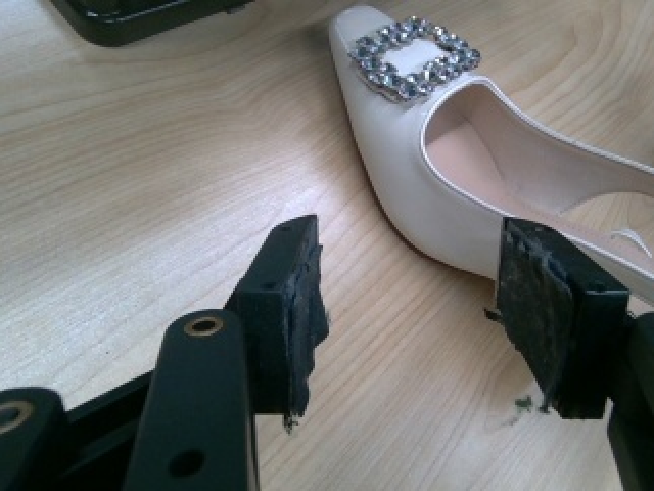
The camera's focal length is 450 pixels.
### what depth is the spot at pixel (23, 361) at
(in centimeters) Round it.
15 centimeters

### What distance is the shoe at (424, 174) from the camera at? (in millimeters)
178 millimeters

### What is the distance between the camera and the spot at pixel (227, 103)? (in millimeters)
202 millimeters

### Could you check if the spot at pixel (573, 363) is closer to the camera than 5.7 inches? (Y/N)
Y

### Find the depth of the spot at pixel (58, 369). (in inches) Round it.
6 inches

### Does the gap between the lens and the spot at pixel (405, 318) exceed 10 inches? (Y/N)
N

